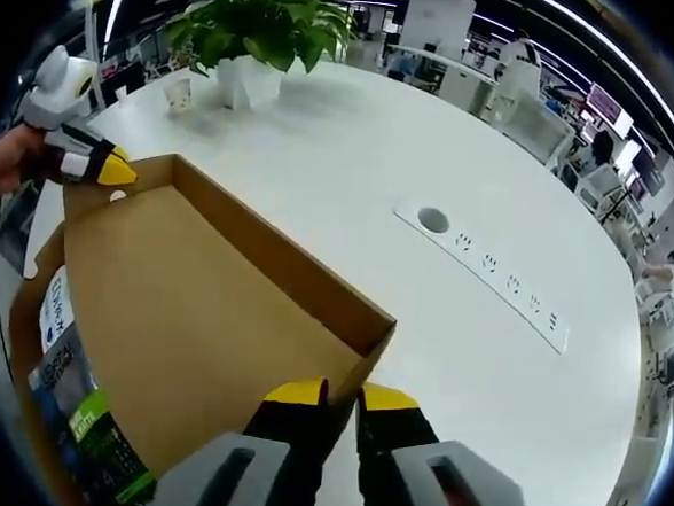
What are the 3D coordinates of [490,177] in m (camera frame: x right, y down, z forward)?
(0.283, -0.146, 0.371)

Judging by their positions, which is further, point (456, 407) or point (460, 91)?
point (460, 91)

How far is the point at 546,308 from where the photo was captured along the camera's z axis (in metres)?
0.22

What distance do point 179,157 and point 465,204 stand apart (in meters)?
0.38

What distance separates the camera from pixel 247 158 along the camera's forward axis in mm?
313

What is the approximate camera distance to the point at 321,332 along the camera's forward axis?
164 millimetres

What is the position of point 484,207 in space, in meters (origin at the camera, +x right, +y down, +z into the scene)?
(0.221, -0.072, 0.312)

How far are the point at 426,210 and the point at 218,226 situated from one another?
9.39 inches

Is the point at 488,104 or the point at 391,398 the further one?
the point at 488,104

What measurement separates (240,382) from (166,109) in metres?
0.72

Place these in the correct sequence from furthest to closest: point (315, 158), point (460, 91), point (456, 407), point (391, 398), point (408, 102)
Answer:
point (460, 91), point (408, 102), point (315, 158), point (456, 407), point (391, 398)

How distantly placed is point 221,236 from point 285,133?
245 mm

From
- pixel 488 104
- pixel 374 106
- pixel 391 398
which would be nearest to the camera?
pixel 391 398

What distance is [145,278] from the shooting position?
0.473 feet

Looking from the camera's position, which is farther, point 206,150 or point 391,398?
point 206,150

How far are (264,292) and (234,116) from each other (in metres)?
0.41

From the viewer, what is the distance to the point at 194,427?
91 mm

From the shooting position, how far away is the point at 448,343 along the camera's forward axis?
0.627ft

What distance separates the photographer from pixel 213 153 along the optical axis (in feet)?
1.05

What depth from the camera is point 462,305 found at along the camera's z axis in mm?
214

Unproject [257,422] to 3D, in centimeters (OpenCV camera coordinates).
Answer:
(-2.7, 5.7, 6.4)

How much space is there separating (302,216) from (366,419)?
0.715ft

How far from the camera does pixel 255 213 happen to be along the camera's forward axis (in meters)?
0.18
